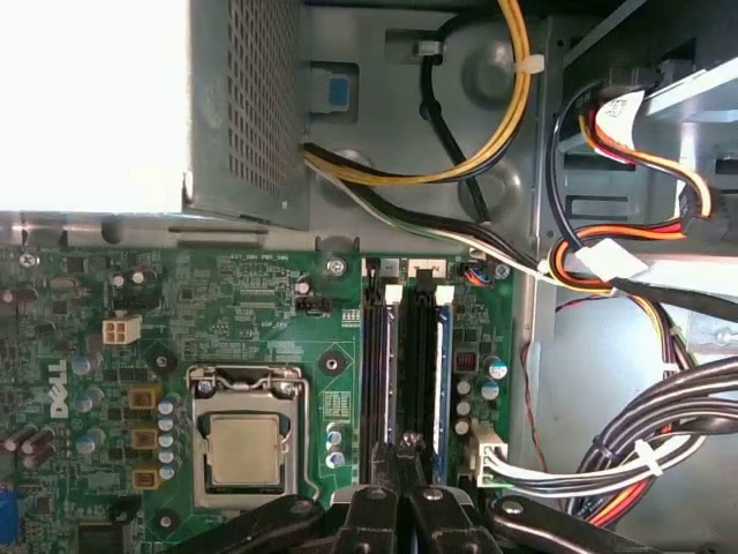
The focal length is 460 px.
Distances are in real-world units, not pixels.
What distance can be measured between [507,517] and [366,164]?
0.502 feet

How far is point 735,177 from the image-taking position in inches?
8.19

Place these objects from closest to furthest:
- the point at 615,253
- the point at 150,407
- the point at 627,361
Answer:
1. the point at 615,253
2. the point at 150,407
3. the point at 627,361

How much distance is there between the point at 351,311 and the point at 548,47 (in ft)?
0.476

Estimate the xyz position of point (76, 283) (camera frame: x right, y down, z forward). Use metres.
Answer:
(-0.127, 0.000, 0.197)

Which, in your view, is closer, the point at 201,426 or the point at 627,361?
the point at 201,426

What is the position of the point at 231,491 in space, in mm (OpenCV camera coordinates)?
(-61, 94, 205)

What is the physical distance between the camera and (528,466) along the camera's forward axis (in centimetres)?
22.1

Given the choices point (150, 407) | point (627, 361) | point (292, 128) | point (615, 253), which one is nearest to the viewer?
point (615, 253)

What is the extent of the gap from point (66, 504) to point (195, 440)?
0.230 feet

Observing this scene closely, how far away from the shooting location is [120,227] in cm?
20.3

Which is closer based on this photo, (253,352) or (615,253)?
(615,253)

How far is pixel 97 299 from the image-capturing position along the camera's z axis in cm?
19.9

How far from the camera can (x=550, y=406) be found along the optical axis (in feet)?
0.743

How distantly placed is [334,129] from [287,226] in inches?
3.20

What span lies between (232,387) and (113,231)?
0.088m

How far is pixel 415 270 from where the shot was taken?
19.3cm

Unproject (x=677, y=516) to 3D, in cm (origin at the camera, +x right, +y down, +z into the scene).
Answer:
(16.5, 12.4, 24.0)

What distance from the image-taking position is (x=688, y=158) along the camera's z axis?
205 mm

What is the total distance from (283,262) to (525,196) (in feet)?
0.376

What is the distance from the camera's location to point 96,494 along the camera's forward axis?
0.677ft

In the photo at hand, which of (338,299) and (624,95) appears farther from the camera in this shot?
(338,299)

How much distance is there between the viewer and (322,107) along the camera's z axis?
0.202m
